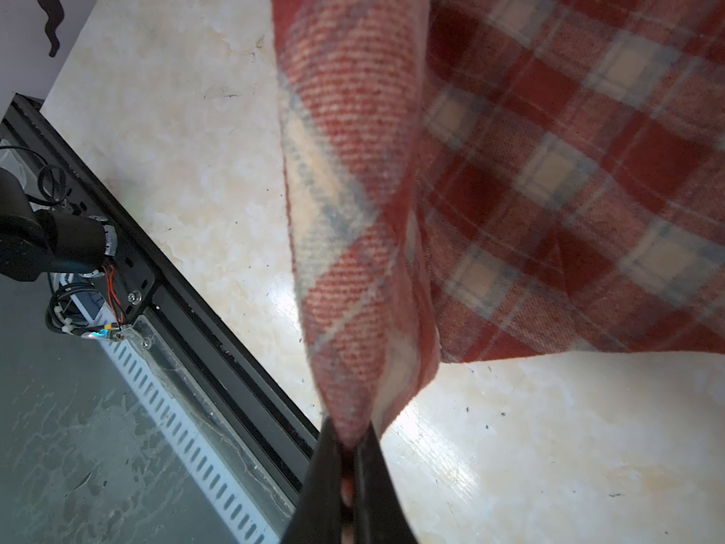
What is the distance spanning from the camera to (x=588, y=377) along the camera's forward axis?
0.234 metres

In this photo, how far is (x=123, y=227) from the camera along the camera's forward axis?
1.181 ft

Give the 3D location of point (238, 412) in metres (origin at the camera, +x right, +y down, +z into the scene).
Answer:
(-0.128, 0.134, 0.311)

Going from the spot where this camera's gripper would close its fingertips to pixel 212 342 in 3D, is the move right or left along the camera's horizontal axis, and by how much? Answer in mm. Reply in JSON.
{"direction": "left", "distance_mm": 156}

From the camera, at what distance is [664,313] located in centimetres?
21.1

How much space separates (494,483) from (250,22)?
1.578 feet

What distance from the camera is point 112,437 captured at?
1.135 feet

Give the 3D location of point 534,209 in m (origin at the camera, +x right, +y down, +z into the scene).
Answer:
(0.124, -0.043, 0.227)

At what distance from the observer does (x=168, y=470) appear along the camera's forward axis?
324 mm

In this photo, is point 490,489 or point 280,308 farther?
point 280,308

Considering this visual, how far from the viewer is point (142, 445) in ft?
1.097

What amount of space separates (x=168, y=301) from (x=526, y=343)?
358 millimetres

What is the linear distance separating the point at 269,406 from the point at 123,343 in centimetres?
20.1

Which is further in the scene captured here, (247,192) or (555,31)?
(247,192)

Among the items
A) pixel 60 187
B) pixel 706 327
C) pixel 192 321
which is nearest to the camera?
pixel 706 327

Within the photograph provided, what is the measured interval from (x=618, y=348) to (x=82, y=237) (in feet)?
1.603

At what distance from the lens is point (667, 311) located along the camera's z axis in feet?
0.690

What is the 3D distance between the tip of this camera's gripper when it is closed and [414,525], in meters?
0.226

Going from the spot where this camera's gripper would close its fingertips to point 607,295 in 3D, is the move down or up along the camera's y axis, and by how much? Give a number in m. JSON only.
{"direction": "up", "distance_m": 0.032}

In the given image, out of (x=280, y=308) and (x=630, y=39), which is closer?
(x=630, y=39)

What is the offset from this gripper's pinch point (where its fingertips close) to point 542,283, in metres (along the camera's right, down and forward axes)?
(0.135, -0.039, 0.132)

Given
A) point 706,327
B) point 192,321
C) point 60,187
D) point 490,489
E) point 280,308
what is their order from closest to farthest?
point 706,327 < point 490,489 < point 280,308 < point 192,321 < point 60,187

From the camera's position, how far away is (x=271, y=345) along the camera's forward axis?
0.995ft

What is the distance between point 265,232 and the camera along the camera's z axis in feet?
1.019

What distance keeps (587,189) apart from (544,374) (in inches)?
5.10

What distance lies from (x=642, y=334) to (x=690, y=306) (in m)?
0.029

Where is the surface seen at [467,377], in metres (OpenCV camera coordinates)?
(0.084, 0.080, 0.255)
